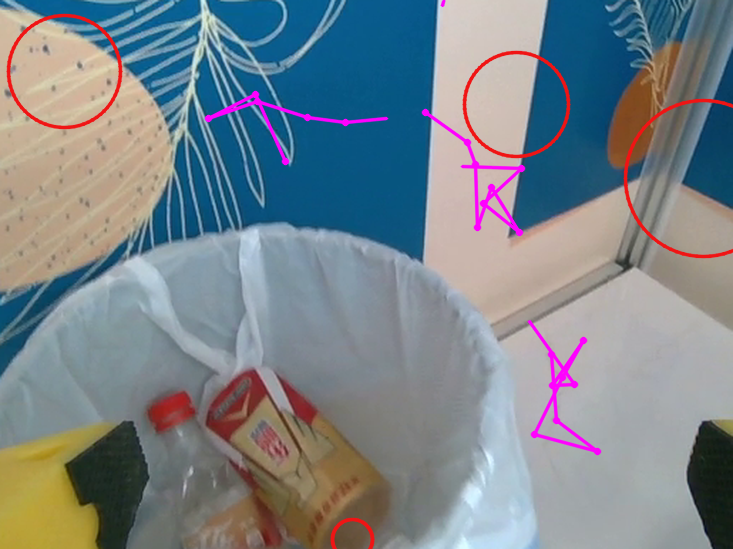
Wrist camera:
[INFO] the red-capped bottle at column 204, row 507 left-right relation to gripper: left
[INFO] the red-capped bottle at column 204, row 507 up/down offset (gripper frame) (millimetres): 259 down
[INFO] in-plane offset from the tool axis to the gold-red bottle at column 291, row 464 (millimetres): 77 left, 216 down
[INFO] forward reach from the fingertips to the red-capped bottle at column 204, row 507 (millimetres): 197
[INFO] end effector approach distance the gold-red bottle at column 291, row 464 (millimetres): 196
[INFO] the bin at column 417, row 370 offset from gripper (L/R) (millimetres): 6 right
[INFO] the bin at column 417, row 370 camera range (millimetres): 382
